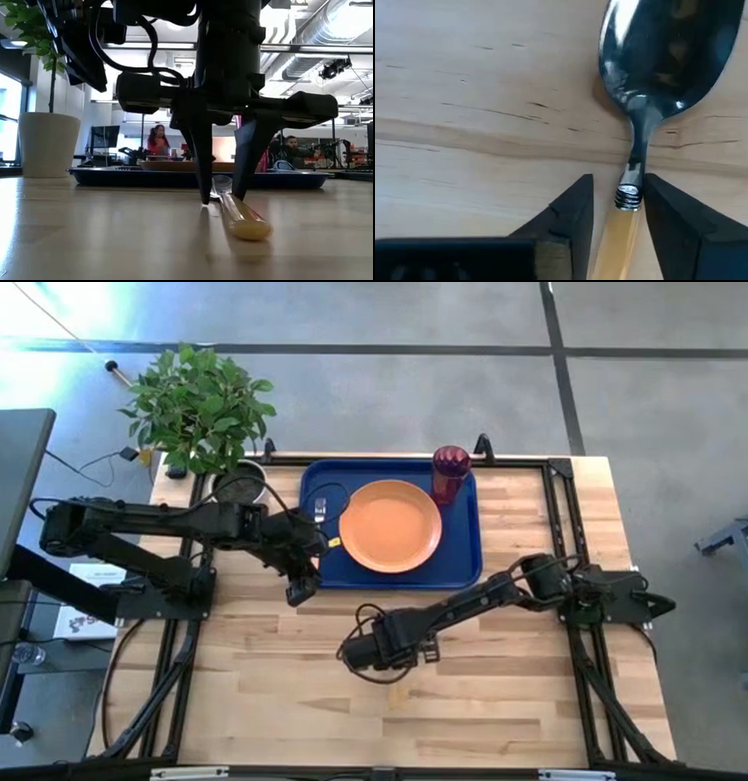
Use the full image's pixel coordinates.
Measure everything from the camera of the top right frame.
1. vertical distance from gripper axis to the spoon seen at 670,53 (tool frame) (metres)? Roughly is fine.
up 0.05 metres
